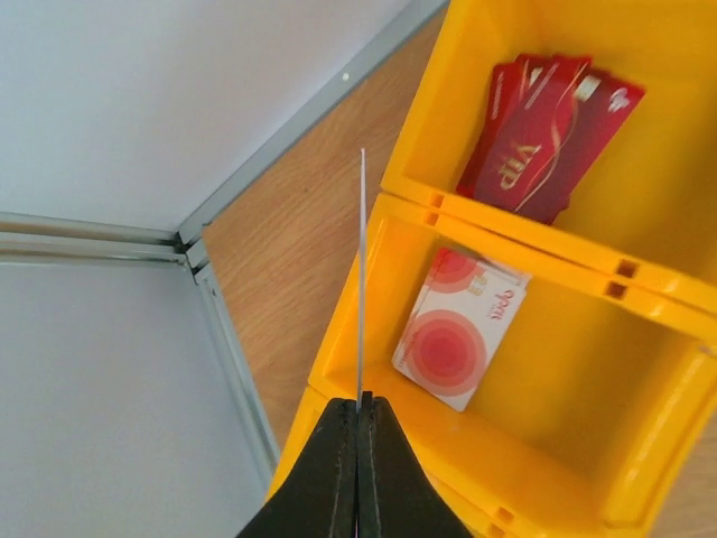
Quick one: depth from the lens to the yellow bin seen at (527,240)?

0.195m.

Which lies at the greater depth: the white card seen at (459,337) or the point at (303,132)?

The point at (303,132).

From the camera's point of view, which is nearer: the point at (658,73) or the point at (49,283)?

The point at (658,73).

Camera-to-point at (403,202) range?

0.229m.

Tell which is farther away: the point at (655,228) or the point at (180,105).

The point at (180,105).

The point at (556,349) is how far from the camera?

0.255m.

